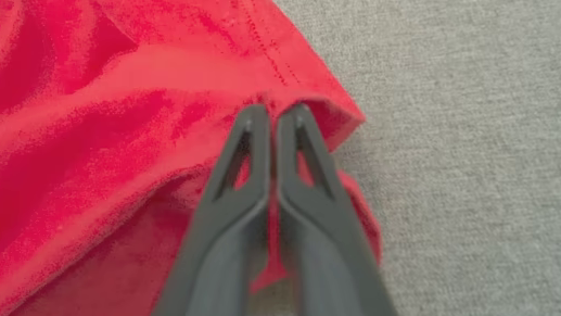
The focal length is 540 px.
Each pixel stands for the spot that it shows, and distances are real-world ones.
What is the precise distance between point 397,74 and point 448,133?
0.031 metres

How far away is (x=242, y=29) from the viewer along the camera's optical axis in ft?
0.697

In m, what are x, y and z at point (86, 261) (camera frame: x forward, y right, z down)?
(0.146, -0.052, 0.027)

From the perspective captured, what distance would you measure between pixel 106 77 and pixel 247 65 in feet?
0.172

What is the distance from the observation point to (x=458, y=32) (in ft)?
0.682

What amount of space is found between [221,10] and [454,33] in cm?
9.4

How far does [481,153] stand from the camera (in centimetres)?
17.9

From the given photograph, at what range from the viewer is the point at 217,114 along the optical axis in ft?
0.528

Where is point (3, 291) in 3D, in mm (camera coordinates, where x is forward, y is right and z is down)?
(147, -74, 36)

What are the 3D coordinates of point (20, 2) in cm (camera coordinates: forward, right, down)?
(17.6, -9.1, -5.4)

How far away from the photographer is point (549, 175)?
0.172 meters

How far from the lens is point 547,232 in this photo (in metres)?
0.164

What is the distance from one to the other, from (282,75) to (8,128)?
0.307 ft

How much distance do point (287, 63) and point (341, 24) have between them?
0.036m

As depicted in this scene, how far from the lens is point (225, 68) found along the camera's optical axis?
18.7 cm

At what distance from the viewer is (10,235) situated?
0.156 m

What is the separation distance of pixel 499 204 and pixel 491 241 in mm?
13

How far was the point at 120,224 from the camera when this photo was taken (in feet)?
0.459
